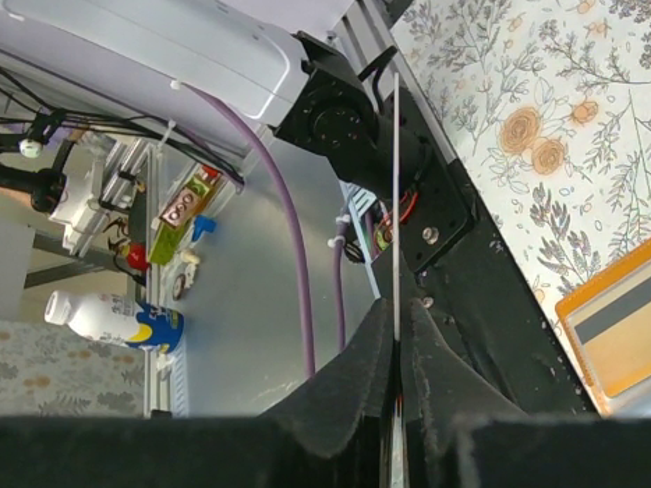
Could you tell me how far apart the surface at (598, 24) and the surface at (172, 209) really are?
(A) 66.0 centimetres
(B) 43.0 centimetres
(A) 66.0 centimetres
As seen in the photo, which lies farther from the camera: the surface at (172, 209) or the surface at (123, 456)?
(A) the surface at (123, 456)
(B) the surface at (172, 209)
(B) the surface at (172, 209)
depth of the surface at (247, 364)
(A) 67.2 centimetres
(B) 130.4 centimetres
(A) 67.2 centimetres
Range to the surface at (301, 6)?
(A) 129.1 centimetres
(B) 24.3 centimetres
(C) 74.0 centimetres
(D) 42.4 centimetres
(C) 74.0 centimetres
